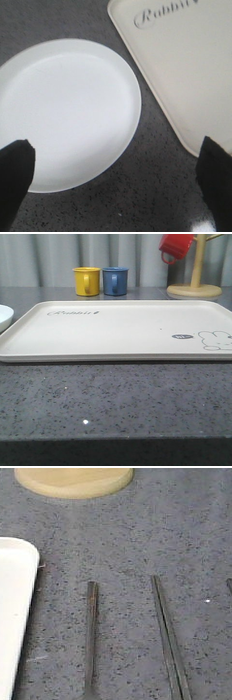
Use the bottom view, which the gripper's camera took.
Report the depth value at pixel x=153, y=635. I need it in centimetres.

Approx. 41.2cm

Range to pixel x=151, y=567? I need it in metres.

Approx. 0.482m

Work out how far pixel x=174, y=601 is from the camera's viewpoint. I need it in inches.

Approx. 17.5in

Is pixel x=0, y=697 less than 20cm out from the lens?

Nope

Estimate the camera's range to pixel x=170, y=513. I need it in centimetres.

Approx. 56.3cm

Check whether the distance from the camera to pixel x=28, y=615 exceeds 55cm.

Nope

